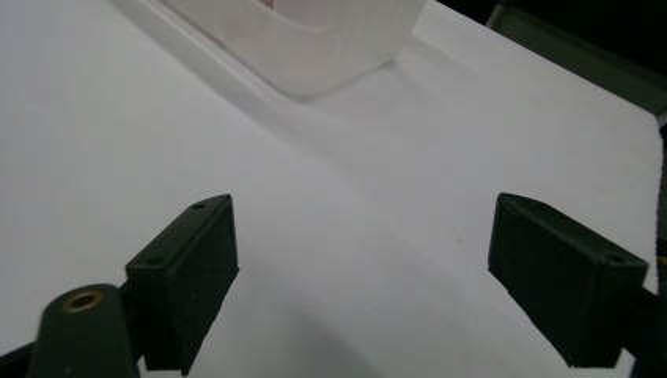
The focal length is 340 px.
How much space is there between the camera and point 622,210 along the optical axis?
0.239m

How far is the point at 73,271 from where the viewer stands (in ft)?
0.423

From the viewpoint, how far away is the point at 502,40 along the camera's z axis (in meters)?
0.389

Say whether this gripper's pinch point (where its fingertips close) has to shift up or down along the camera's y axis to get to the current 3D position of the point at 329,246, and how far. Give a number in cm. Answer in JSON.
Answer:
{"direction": "down", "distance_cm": 2.1}

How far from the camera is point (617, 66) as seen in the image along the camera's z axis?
53.47 inches

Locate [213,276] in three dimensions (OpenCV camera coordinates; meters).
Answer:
(-0.028, 0.021, 0.081)

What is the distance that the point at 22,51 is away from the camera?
0.196 m

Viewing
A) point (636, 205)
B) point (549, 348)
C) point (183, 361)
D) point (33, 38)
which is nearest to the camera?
point (183, 361)

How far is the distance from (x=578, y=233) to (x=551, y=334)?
2.3 cm

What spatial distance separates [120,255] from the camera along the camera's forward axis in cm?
13.7

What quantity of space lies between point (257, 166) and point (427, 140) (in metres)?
0.119

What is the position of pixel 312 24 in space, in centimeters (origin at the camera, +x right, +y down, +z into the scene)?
(-1.1, -9.0, 18.7)

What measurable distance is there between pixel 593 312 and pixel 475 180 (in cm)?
16.2

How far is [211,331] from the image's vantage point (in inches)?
5.00

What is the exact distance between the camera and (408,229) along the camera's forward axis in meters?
0.182

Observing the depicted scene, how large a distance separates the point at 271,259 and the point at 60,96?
0.146 meters

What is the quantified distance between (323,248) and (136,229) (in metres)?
0.082

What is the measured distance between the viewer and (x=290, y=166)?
0.189 metres

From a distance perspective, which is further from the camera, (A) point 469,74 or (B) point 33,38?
(A) point 469,74

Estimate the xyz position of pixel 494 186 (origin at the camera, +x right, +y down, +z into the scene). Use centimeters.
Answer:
(10.5, -0.1, 22.1)

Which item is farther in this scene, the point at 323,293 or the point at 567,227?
the point at 323,293

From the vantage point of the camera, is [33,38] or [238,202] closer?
[238,202]

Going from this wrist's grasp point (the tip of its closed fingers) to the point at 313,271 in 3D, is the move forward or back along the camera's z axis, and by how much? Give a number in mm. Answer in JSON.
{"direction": "forward", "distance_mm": 40}

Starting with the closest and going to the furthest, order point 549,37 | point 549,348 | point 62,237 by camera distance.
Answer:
point 62,237 < point 549,348 < point 549,37

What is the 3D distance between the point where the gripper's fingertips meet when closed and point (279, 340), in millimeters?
63

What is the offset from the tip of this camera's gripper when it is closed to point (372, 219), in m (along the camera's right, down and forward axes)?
(0.012, 0.010, 0.067)

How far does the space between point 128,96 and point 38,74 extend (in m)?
0.047
